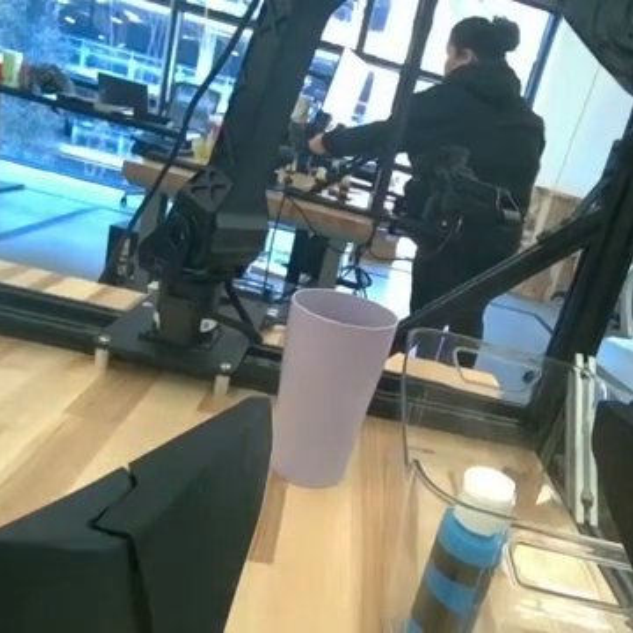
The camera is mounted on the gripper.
To reach the white cap at pixel 487,493 from the image centre, should the gripper move away from or towards the image's right edge?
Answer:
towards
Is a rightward sweep from the image centre the one that risks meeting the white cap at pixel 487,493?
Answer:
yes
The small blue bottle at pixel 472,538 gets reached by a sideways scan starting at the image centre if the scan goes which way, right or left?
Answer:
right
From which side should air be blown at the small blue bottle at pixel 472,538 to move it away from the photo's middle, right or left?
Answer:
left
